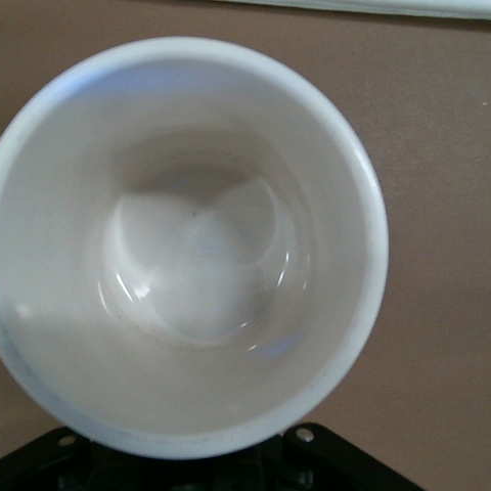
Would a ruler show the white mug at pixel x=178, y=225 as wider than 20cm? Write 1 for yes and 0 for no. 0
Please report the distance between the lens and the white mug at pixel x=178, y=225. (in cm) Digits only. 16.6
